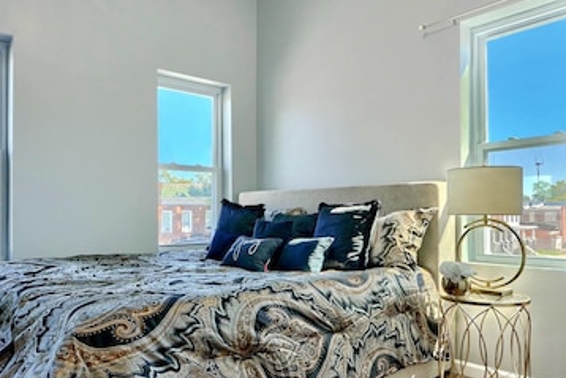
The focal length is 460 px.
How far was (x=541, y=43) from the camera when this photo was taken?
9.06ft

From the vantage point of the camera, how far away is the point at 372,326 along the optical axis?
7.26 ft

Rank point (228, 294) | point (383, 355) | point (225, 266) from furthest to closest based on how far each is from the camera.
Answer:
point (225, 266)
point (383, 355)
point (228, 294)

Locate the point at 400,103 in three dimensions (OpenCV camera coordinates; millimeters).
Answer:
(812, -583, 3245)

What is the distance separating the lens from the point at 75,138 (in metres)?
3.22

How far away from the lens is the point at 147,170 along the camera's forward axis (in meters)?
3.59

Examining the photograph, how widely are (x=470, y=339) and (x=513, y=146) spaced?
47.0 inches

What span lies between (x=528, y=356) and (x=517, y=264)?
580mm

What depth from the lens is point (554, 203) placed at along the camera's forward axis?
2.63 meters

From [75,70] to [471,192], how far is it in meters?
2.73

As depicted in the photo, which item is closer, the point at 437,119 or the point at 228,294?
the point at 228,294

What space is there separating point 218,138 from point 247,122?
308mm

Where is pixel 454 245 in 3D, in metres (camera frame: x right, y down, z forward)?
(1.06, 0.36, 2.87)

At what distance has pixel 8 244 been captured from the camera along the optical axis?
2.98 meters

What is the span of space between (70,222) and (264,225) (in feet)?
4.58

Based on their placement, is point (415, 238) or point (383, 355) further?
point (415, 238)

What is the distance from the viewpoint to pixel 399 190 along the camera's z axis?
2982 millimetres

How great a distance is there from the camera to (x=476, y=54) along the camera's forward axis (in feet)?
9.89

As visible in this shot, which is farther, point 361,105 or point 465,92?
point 361,105

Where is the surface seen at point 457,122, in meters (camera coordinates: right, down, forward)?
(1.09, -0.41, 2.93)

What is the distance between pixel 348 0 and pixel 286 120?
1074 mm

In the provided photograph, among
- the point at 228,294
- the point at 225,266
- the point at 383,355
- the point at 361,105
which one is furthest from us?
the point at 361,105

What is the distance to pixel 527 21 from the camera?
281 centimetres
